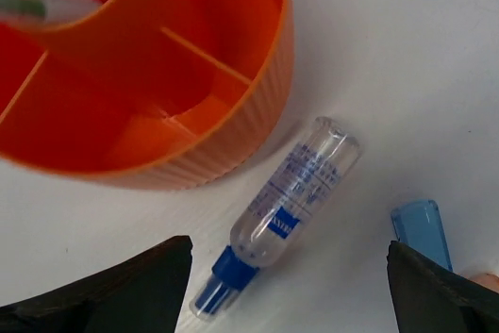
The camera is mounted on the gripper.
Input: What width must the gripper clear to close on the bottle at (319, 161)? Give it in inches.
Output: 1.2in
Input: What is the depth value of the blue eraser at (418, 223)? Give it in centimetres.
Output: 21.0cm
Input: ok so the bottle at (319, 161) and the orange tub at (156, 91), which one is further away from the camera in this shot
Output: the bottle
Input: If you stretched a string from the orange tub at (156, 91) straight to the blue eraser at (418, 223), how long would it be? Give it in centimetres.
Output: 15.3cm
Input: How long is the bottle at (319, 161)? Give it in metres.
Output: 0.131m
